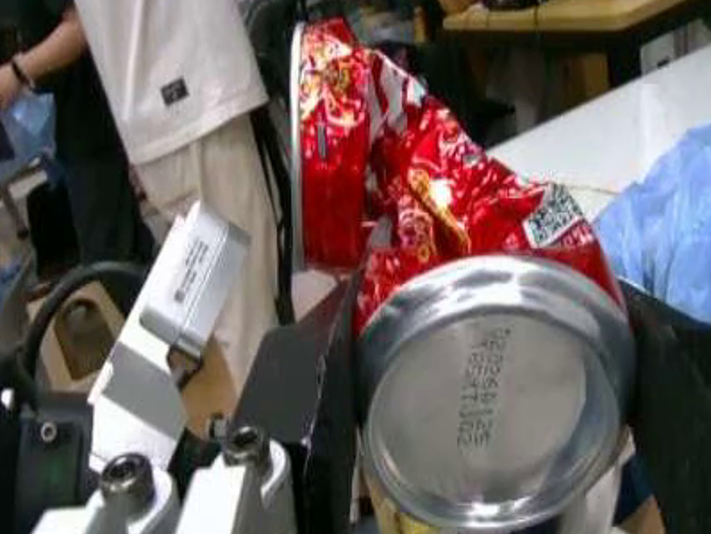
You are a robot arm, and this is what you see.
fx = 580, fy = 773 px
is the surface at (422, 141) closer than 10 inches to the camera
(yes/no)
yes
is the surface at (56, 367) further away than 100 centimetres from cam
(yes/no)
yes
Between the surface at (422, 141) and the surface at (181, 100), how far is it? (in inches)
about 44.3 inches
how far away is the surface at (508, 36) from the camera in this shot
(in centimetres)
about 178.0 centimetres
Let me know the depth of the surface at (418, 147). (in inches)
about 5.6 inches
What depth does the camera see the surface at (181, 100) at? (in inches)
about 46.9 inches
